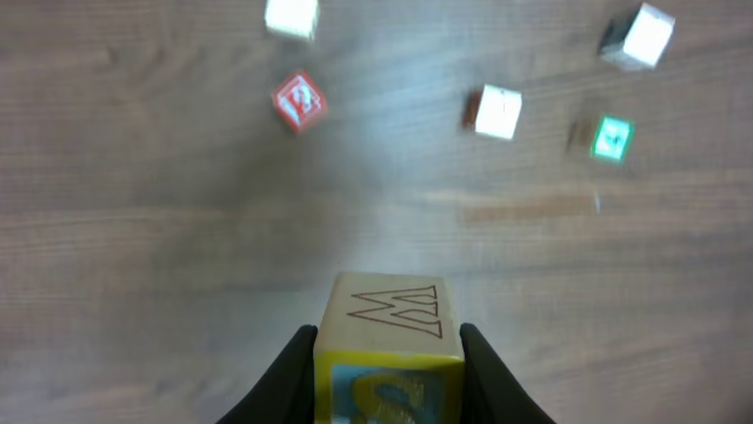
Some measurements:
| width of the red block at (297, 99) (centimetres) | 3.3 |
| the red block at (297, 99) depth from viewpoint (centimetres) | 27.0 |
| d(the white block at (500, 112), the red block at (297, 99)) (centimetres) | 14.9 |
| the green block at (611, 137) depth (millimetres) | 294 |
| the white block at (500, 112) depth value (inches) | 11.2 |
